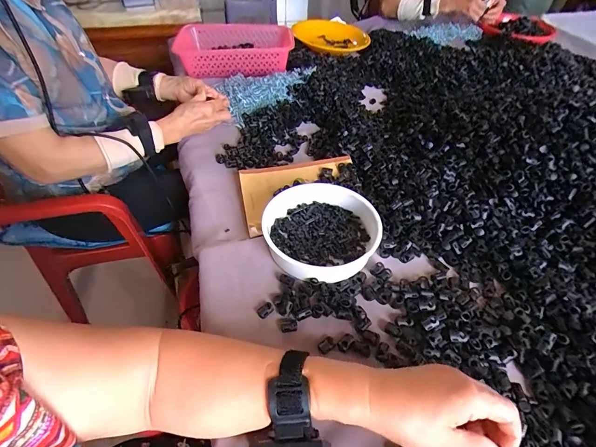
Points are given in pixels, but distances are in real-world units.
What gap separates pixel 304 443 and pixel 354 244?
260 mm

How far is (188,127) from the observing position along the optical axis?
63.8cm

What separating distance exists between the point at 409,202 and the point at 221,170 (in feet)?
1.12

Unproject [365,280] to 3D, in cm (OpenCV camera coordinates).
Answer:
(9.1, 7.7, 43.1)

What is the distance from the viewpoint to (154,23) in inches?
49.68

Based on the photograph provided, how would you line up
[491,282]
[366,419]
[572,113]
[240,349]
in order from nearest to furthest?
[366,419], [240,349], [491,282], [572,113]

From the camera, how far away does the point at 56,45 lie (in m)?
0.51

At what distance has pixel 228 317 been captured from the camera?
0.39 meters

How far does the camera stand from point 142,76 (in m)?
0.71

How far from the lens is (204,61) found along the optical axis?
30.83 inches

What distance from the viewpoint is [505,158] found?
1.695 ft

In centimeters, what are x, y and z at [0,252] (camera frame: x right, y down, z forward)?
(-61.0, 5.9, 65.9)

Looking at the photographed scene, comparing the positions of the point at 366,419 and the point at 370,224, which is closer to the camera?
the point at 366,419

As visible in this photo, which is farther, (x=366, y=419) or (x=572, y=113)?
(x=572, y=113)

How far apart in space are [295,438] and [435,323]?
0.20 m

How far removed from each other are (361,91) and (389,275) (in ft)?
1.83

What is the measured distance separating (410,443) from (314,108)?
0.64m

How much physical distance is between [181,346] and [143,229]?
0.48m

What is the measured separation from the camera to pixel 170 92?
715 mm

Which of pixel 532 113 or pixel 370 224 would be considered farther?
pixel 532 113

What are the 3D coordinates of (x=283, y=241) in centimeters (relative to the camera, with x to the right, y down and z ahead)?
(-2.1, 2.6, 46.8)

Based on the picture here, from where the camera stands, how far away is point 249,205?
52.9cm

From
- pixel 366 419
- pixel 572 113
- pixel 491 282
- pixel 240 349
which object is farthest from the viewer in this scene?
pixel 572 113
